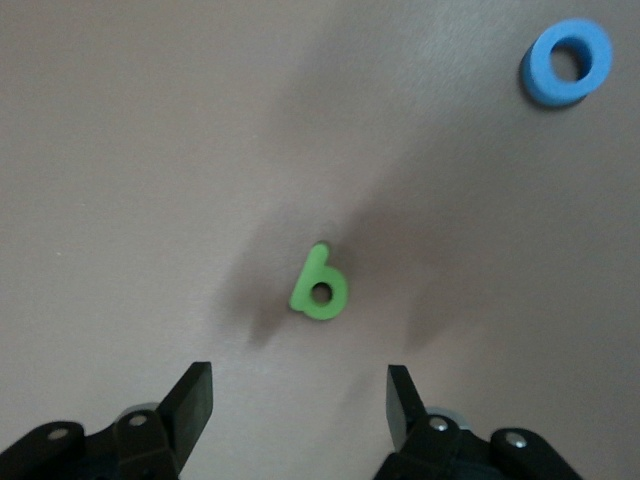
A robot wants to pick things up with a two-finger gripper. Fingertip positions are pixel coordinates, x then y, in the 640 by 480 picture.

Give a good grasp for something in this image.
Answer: [[526, 14], [594, 118]]

